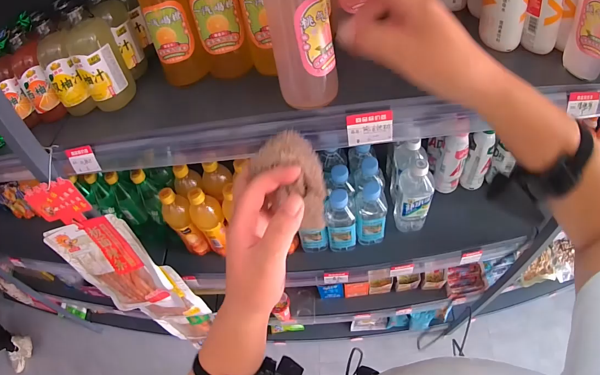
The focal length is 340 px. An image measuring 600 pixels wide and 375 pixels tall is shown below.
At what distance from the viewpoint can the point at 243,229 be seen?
10.89 inches

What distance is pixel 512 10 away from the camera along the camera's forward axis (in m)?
0.322

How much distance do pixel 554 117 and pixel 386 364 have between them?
137.4 cm

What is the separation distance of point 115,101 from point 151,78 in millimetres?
74

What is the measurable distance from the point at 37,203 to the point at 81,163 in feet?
0.393

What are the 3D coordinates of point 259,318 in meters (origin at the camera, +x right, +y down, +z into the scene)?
(-0.035, 0.121, 0.290)

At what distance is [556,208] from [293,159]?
25.2 cm

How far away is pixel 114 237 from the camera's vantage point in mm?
494

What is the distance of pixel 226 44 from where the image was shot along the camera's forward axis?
1.244ft

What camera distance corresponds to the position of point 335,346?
4.214 ft

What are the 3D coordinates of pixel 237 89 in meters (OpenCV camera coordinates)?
(-0.079, -0.125, 0.413)

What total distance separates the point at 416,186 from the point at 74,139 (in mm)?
584

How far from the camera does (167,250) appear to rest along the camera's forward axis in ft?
2.483

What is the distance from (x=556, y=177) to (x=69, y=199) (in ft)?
1.946

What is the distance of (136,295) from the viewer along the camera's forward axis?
57.0 centimetres

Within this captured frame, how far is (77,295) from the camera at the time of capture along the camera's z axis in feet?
3.605

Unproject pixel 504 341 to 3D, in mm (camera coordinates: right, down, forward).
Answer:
(902, 708, 1173)

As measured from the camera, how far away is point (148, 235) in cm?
83.4
